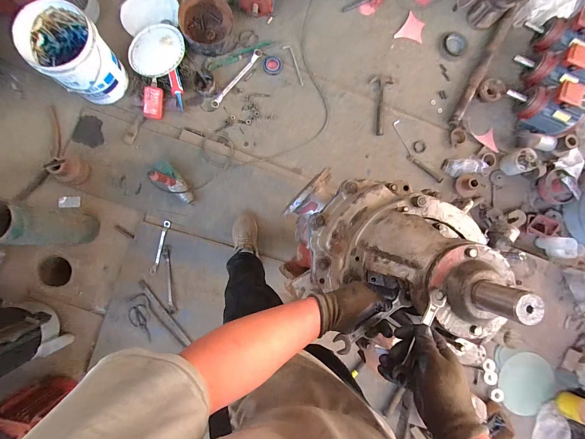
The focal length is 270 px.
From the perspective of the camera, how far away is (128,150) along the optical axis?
132.0cm

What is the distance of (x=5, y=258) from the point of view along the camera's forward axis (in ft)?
3.699

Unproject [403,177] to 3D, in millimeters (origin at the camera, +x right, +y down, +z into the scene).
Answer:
(583, -221, 1396)

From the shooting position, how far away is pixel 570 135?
1.368 meters

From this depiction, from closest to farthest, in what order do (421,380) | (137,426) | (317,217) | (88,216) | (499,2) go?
(137,426)
(421,380)
(317,217)
(88,216)
(499,2)

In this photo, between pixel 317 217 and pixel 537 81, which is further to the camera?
pixel 537 81

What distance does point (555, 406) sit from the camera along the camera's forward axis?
128.6cm

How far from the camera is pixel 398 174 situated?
1.397 metres

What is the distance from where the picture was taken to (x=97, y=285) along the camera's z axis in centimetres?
130.1

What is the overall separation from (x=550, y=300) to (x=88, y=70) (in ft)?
7.770

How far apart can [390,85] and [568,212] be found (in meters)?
1.129

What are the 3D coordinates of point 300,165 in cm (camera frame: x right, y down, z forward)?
(3.9, -27.6, 136.7)

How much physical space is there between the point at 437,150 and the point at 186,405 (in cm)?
154.3

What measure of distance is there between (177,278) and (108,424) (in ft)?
3.774

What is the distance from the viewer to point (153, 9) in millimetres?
1360

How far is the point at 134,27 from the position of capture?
4.452 ft

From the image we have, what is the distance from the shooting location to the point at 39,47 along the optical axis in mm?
1139

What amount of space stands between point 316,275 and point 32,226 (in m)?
1.080

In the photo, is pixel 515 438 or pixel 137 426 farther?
pixel 515 438

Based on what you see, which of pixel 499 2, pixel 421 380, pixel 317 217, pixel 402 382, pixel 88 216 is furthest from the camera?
pixel 499 2

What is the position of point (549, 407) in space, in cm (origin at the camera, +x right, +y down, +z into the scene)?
(124.3, 90.8, 129.0)

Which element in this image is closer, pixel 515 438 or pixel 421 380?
pixel 421 380

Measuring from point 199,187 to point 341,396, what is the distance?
1.124m
